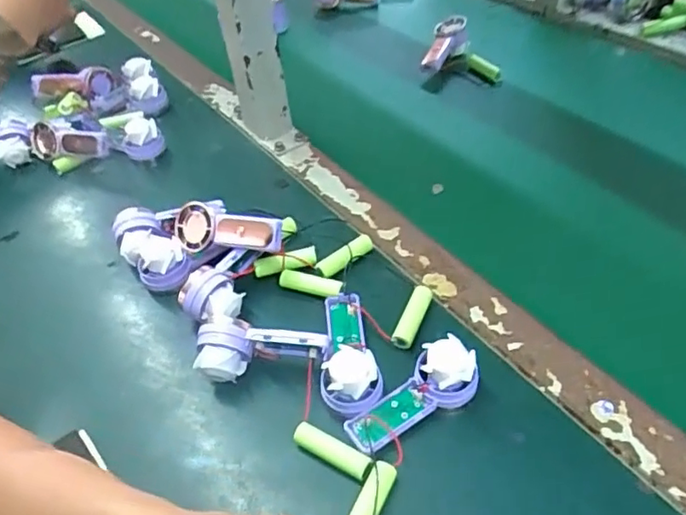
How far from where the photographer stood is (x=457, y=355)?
0.370 m

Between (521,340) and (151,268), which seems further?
(151,268)

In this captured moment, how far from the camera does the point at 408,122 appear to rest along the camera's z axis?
0.695 metres

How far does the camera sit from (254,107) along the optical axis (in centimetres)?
62.5

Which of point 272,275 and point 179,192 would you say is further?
point 179,192

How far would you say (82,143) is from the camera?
62.7cm

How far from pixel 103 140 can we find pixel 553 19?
54.4 centimetres

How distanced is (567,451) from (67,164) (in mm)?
553

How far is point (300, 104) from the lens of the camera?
0.779 meters

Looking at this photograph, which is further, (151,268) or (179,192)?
(179,192)

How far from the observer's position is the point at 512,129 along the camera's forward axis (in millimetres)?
622

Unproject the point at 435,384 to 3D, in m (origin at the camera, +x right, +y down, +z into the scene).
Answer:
(0.058, 0.079, 0.373)

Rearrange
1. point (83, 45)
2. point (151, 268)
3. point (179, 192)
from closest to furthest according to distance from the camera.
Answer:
point (151, 268)
point (179, 192)
point (83, 45)

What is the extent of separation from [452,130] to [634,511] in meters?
0.456

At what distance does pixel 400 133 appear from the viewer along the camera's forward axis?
2.359 feet

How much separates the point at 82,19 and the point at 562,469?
3.206 feet

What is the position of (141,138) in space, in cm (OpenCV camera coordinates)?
(-21.4, -12.6, 63.1)

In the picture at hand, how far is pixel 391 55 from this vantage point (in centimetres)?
83.0

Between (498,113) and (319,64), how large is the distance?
361 mm

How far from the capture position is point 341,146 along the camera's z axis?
80.2 cm

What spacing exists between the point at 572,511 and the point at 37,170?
61.3 cm

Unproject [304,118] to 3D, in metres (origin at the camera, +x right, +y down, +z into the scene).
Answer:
(-0.051, -0.185, 0.797)

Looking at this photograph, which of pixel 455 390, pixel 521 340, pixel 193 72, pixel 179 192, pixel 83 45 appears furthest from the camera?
pixel 83 45
